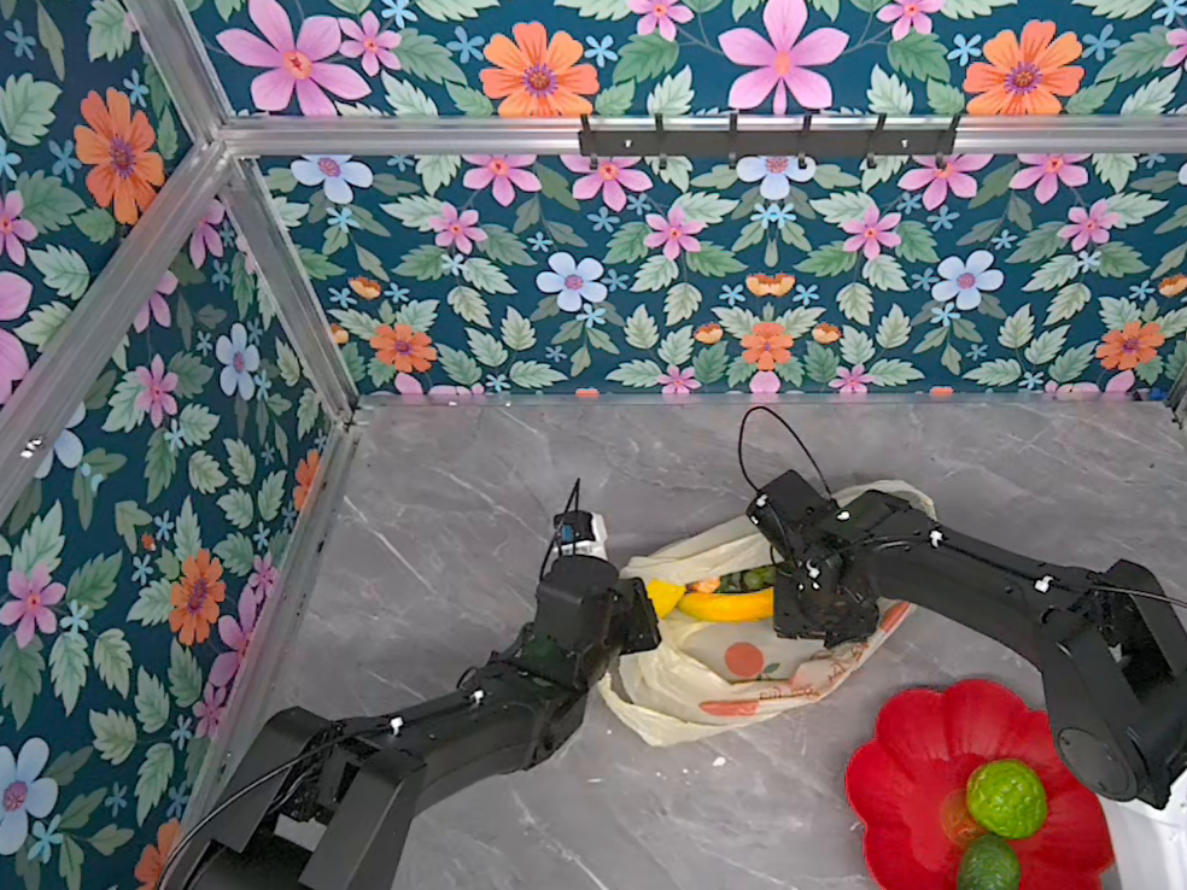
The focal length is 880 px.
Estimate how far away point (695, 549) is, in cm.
96.5
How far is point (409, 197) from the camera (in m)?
1.025
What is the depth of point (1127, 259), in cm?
109.3
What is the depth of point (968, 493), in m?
1.129
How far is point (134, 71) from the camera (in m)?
0.851
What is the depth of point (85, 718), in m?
0.798
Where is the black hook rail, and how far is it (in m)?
(883, 139), 0.933 m
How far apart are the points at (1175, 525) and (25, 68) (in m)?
1.257
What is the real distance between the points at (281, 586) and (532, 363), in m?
0.428
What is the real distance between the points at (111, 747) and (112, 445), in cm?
28.1
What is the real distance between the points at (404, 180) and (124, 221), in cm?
28.1
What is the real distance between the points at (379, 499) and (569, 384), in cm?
29.8
